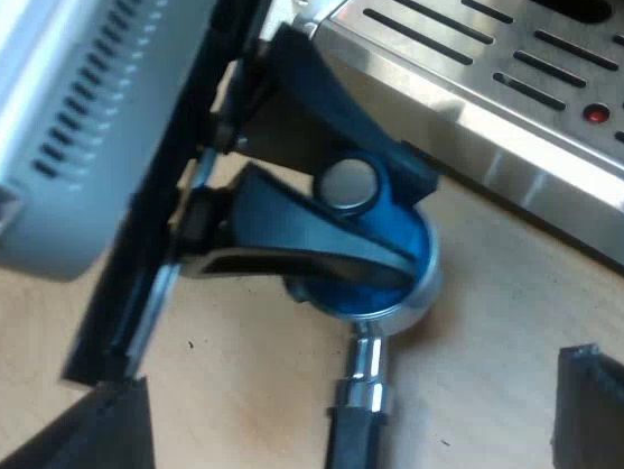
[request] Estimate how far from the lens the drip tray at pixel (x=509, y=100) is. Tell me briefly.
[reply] 30.3 centimetres, roughly.
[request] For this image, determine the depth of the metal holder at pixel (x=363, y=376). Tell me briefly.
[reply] The depth is 27.2 centimetres.
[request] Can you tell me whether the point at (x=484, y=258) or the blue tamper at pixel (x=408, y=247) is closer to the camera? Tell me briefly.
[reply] The blue tamper at pixel (x=408, y=247) is nearer.
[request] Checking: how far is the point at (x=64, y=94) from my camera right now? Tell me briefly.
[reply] Approximately 13.2 centimetres.
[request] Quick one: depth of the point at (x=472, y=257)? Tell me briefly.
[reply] 32.8 centimetres.
